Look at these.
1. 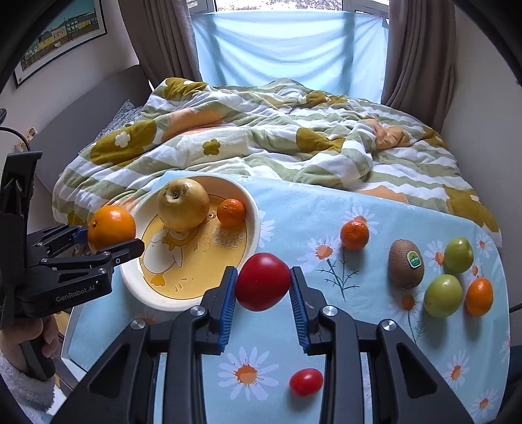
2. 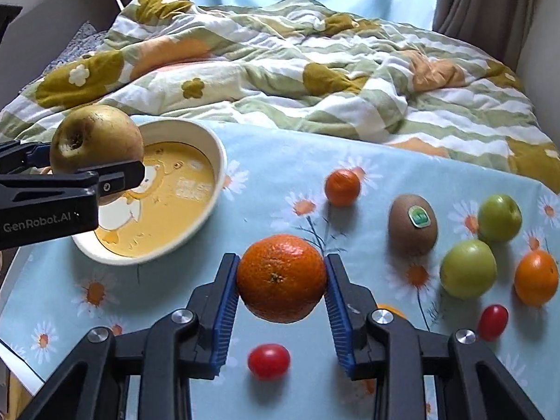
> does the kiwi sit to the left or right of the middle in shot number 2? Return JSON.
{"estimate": "right"}
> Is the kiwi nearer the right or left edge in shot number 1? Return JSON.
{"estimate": "right"}
